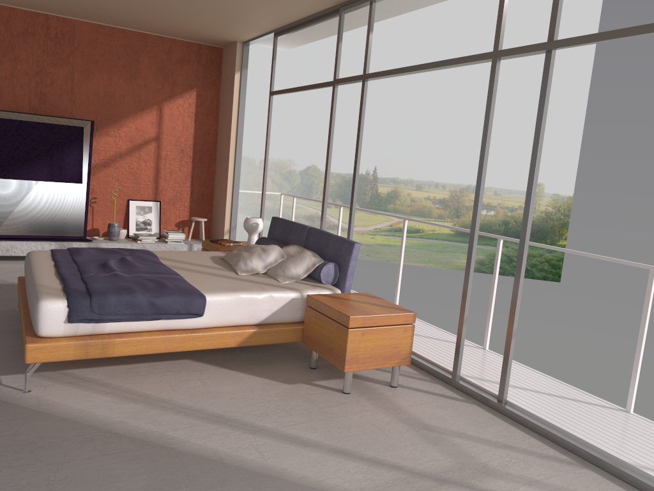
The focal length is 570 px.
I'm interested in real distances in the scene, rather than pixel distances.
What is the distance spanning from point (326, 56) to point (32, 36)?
18424mm

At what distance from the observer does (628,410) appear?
3.84m

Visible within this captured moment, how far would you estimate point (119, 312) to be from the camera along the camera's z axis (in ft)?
12.1

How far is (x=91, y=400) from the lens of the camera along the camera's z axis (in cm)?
344

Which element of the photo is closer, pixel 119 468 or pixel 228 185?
pixel 119 468

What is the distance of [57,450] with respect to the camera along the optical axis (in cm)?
285

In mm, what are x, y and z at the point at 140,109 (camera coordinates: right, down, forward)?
(-2639, -1926, 8000)

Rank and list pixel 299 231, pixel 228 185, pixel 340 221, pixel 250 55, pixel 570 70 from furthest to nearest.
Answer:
pixel 250 55
pixel 570 70
pixel 228 185
pixel 340 221
pixel 299 231

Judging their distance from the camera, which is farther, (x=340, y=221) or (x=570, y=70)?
(x=570, y=70)

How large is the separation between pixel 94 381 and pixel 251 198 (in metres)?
22.3

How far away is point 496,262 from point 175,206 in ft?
17.1

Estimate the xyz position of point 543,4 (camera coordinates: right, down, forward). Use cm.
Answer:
(868, -962, 2267)

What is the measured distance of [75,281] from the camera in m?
3.92

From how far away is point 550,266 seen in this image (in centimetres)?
2380

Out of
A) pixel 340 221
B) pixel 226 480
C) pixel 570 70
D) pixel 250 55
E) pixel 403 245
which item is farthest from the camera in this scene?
pixel 250 55

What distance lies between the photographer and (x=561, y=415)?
3.69 m

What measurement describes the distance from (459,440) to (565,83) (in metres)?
22.8

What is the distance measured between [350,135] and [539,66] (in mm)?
8160

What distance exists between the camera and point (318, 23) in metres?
6.57

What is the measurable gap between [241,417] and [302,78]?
2287 centimetres

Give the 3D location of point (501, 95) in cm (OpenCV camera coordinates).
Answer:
(720, -617, 2335)

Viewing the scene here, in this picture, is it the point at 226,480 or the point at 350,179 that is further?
the point at 350,179

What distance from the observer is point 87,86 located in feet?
25.0
